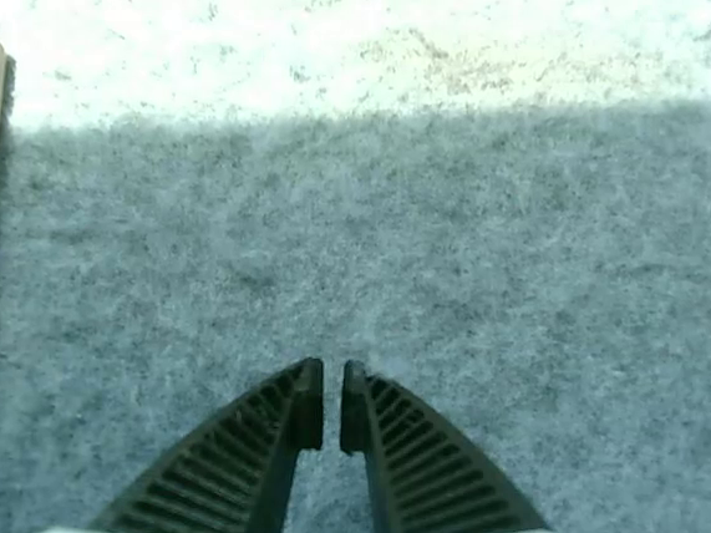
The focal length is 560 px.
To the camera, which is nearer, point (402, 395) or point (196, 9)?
point (402, 395)

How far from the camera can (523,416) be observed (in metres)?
0.146

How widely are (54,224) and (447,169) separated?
115 mm

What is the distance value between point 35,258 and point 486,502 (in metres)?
0.139

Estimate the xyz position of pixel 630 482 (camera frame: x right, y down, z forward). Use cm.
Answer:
(6.9, 5.4, 14.1)

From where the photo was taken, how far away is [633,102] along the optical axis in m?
0.173

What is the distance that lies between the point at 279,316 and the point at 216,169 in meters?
0.049

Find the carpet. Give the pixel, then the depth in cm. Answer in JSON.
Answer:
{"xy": [504, 221], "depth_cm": 16.2}

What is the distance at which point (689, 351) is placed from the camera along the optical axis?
151mm

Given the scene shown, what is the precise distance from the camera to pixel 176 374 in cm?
15.0

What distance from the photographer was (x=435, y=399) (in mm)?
148

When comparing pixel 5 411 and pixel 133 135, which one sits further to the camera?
pixel 133 135

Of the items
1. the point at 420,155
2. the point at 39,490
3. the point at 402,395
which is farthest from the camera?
the point at 420,155

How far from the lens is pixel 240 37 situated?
181 mm

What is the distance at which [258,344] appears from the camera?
0.152 meters

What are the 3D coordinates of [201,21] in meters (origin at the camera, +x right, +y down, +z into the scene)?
(-0.050, -0.079, 0.183)

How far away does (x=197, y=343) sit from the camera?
0.499ft
